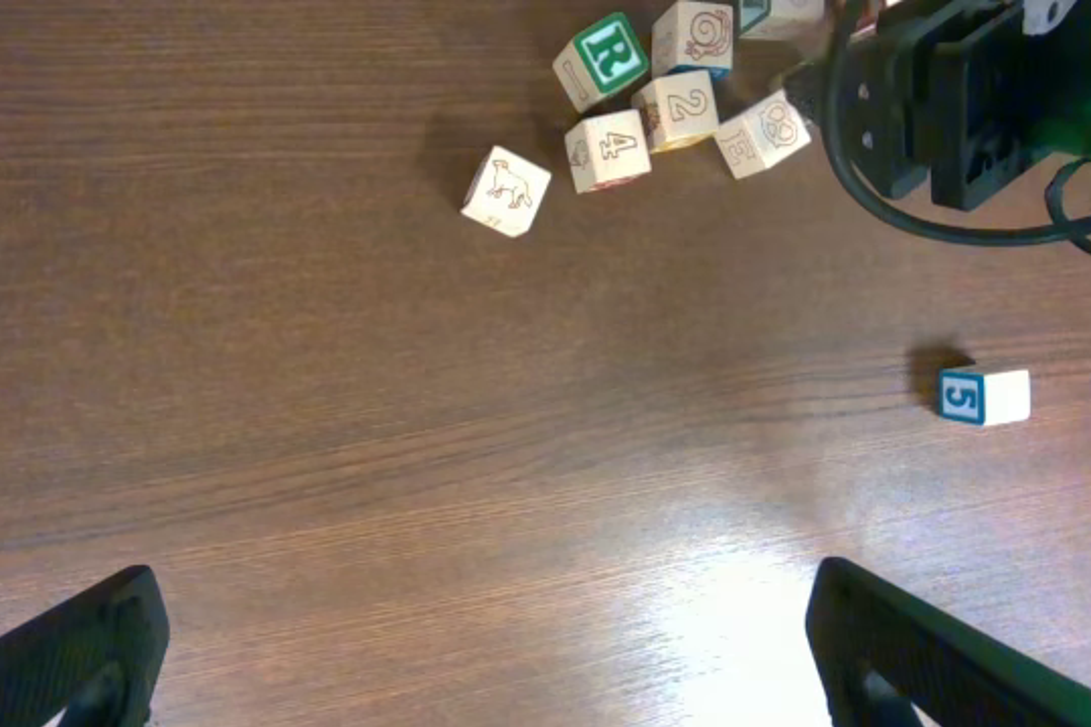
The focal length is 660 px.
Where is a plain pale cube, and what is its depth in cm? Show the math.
Position in the image: (505, 195)
Endpoints: (490, 225), (524, 158)
Size in the image = √((524 - 490)² + (225 - 158)²) = 75 px
True size ≈ 3.4 cm
Depth = focal length · true size / size in the image = 660 · 3.4 / 75 = 29.9 cm
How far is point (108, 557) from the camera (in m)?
0.306
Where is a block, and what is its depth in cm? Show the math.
Position in the image: (600, 63)
Endpoints: (561, 83), (636, 40)
Size in the image = √((636 - 561)² + (83 - 40)²) = 86 px
True size ≈ 4.1 cm
Depth = focal length · true size / size in the image = 660 · 4.1 / 86 = 31.5 cm
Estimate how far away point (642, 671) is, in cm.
36.6
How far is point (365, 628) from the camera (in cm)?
33.3
